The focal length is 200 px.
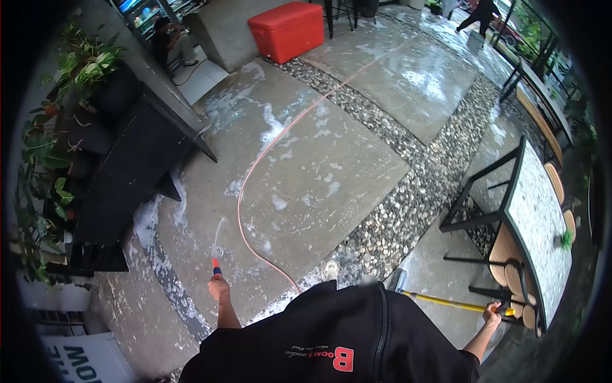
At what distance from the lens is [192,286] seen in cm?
132.0

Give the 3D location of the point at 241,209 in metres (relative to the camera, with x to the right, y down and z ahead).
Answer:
(-0.474, 0.072, 1.416)

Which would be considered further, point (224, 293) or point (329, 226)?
point (329, 226)

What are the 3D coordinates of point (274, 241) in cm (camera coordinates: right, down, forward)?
(-21.9, 28.5, 134.1)

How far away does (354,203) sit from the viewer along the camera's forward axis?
132.1cm

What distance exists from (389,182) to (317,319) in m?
1.275

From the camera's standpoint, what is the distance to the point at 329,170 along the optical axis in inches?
54.87

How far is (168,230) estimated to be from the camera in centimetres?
147.5

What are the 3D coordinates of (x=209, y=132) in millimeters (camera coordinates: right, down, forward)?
(-913, -647, 1639)

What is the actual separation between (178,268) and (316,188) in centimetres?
137.7

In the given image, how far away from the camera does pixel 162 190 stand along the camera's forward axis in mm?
1568

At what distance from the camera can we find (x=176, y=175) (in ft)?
5.219

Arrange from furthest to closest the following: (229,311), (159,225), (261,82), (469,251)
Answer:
(261,82) > (159,225) > (469,251) > (229,311)

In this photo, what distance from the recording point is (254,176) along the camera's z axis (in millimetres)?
1482

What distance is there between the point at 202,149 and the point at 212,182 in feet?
1.008

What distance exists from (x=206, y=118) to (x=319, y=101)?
1127 millimetres

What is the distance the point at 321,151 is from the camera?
56.72 inches

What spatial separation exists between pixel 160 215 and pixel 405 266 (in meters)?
2.166

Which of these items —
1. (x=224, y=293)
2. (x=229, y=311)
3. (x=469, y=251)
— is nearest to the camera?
(x=229, y=311)

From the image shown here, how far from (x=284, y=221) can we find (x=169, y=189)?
1.220 m

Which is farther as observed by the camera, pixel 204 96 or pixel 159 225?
pixel 204 96

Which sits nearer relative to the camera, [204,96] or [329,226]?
[329,226]

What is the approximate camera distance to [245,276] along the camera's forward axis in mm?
1297
